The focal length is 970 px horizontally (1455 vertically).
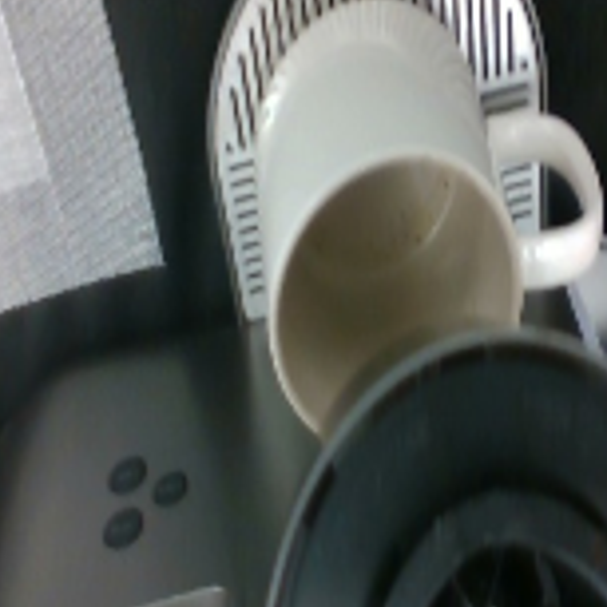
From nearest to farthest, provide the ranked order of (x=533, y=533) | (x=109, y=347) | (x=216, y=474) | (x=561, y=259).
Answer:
(x=533, y=533), (x=561, y=259), (x=216, y=474), (x=109, y=347)

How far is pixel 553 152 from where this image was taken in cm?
40.4

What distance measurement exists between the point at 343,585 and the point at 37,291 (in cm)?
31.0

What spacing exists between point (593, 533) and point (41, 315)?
0.343m

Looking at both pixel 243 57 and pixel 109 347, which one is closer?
pixel 243 57

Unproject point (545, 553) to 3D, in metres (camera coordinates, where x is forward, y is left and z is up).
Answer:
(0.195, -0.049, -0.034)

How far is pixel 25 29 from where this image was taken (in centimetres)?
43.0

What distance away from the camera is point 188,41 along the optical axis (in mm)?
433

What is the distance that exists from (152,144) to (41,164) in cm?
5.0

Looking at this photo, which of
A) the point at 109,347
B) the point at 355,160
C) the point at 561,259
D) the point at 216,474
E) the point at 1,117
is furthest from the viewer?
the point at 109,347

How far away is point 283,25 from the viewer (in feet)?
1.334

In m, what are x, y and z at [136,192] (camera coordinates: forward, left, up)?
(0.460, 0.077, 0.034)

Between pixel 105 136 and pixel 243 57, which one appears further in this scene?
pixel 105 136

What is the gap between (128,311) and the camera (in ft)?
1.584

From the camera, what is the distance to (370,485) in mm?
202

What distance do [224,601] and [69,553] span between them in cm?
7.0

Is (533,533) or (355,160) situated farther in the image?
(355,160)

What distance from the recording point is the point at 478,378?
0.201 m

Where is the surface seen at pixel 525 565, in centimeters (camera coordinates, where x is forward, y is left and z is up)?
(23.3, -5.4, -4.2)

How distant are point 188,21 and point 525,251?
16.4 centimetres

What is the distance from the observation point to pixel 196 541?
38.9 centimetres

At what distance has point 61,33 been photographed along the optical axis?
16.97 inches

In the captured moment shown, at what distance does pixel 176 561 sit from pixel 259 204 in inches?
4.11
